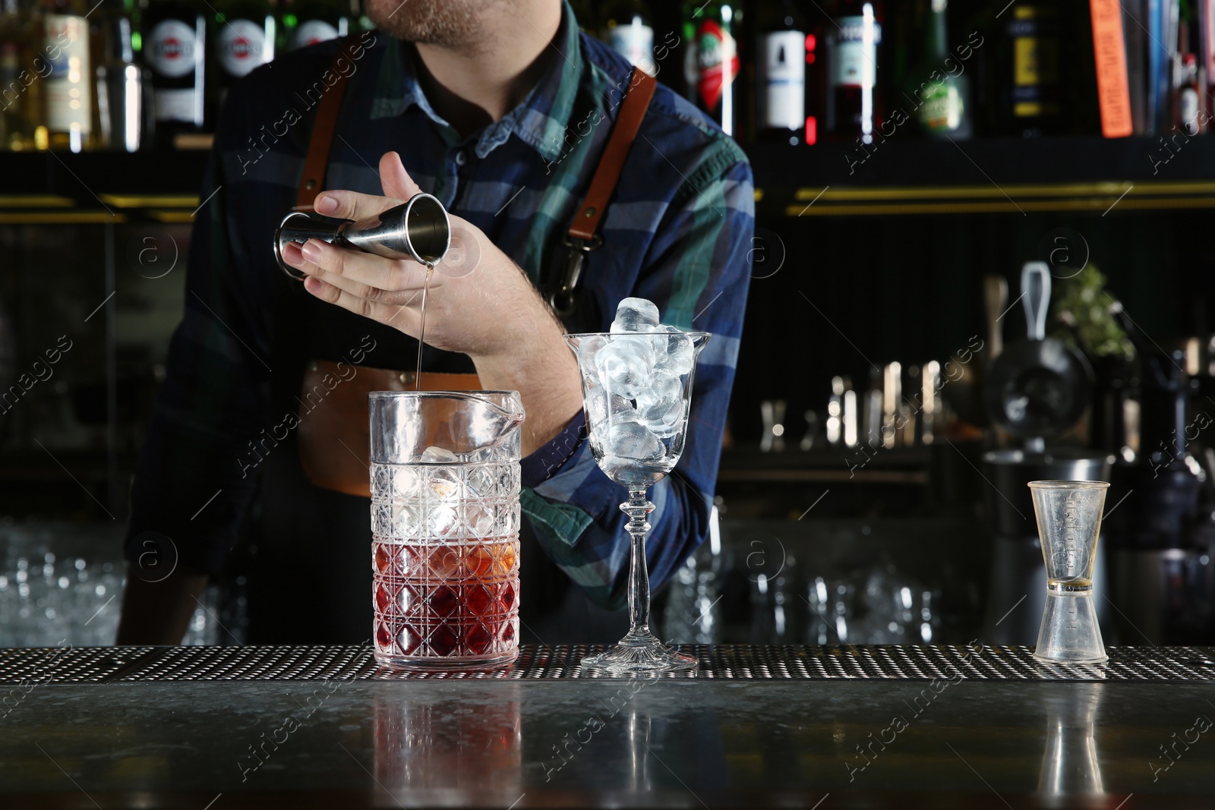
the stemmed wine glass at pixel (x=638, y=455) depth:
108 cm
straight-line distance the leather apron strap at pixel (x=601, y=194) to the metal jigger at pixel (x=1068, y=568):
57 cm
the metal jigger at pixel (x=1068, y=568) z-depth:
112 cm
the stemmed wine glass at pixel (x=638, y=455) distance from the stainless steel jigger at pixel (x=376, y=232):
21 cm
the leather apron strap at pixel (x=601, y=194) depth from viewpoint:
153 cm
